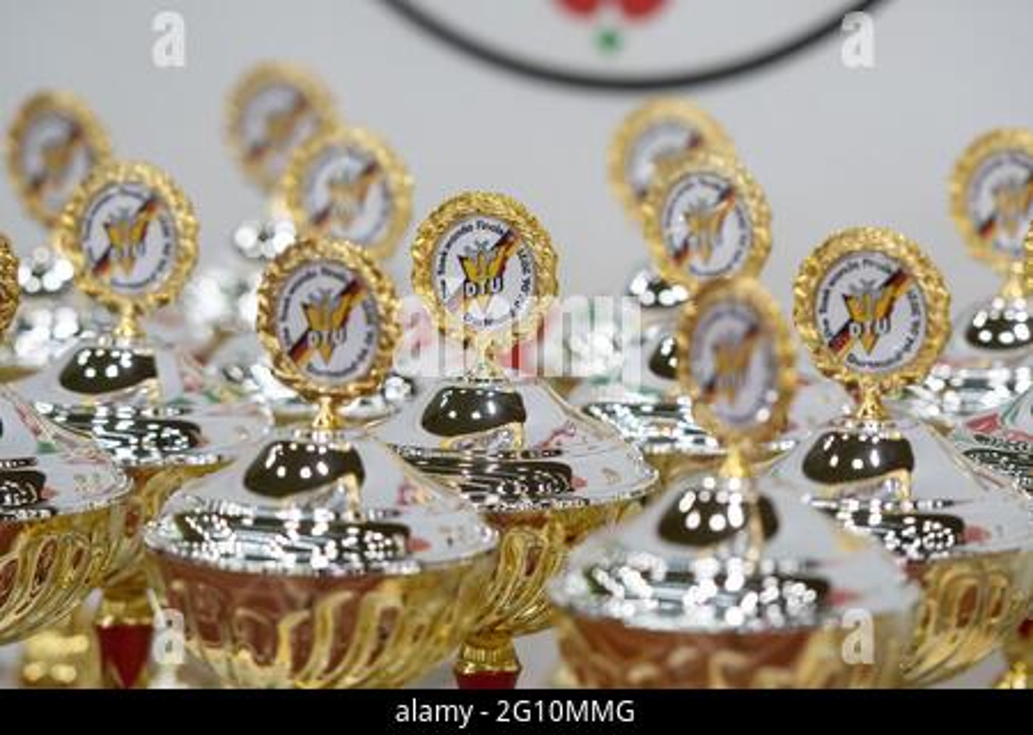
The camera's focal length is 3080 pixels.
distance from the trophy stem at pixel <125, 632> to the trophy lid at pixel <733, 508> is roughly 46 cm
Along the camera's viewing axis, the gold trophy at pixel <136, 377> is 141 cm out.
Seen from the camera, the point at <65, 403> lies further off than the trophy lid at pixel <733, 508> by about 32 cm.
